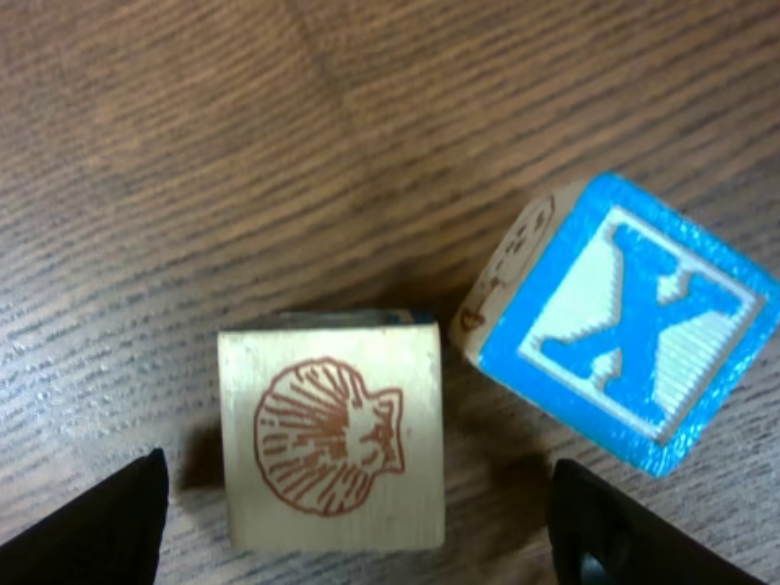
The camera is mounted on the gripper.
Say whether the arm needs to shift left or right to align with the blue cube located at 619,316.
right

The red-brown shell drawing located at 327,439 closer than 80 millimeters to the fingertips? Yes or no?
yes

